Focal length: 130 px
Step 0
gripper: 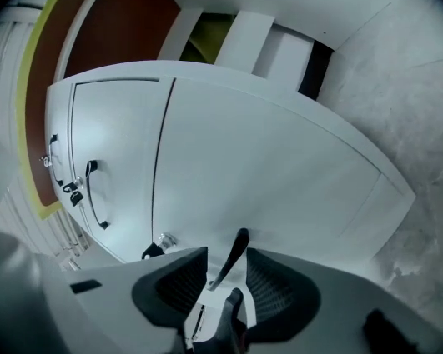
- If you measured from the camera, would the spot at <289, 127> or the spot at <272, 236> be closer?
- The spot at <289, 127>.
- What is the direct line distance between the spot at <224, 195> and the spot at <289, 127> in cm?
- Roughly 6.3 cm.
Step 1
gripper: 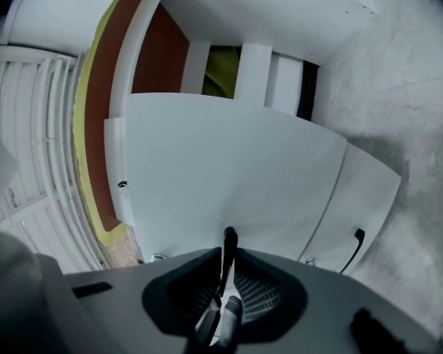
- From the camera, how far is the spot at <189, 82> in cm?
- Roughly 58.4 cm.
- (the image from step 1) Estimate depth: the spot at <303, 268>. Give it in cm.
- Roughly 5.6 cm.
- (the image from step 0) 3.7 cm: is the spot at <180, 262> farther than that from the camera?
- Yes.
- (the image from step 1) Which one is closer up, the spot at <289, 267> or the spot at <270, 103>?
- The spot at <289, 267>.
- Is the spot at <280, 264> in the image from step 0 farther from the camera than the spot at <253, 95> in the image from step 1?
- No.
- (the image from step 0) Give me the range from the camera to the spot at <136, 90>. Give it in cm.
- Roughly 8.2 cm.
